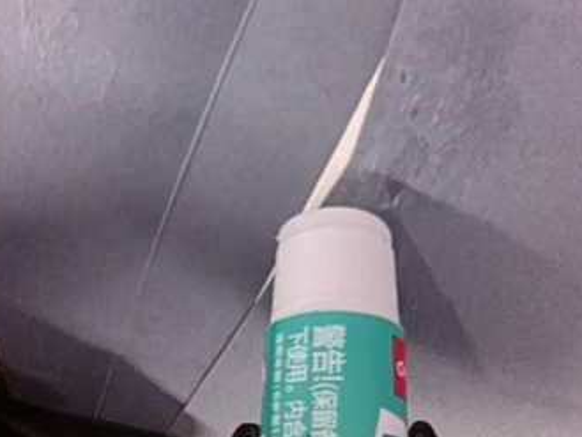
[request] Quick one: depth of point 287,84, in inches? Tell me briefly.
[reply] Seen from the camera, point 287,84 lies at a depth of 4.3in.
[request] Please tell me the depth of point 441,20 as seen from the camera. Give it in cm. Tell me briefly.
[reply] Point 441,20 lies at roughly 9.8cm from the camera.
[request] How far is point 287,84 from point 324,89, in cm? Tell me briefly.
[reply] Measured point to point, point 287,84 and point 324,89 are 0.7cm apart.
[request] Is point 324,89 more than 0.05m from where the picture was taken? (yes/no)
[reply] Yes
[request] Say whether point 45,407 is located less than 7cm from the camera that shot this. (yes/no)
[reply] No
